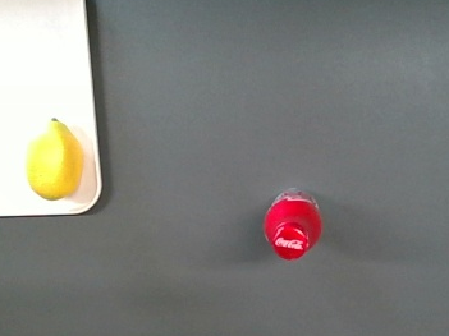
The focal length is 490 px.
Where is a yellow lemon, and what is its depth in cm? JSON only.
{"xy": [55, 152], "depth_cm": 50.3}
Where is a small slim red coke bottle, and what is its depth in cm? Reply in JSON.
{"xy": [293, 216], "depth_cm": 41.0}
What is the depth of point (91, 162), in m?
0.55
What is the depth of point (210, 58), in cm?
52.6
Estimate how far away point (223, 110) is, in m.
0.53
